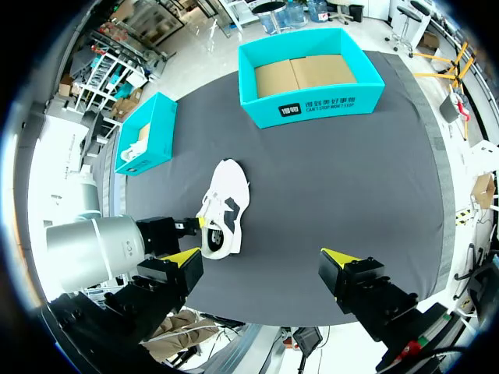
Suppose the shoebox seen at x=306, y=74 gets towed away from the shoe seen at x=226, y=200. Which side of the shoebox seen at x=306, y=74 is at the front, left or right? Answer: right
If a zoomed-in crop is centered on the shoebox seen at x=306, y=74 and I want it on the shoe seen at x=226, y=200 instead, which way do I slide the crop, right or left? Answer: left
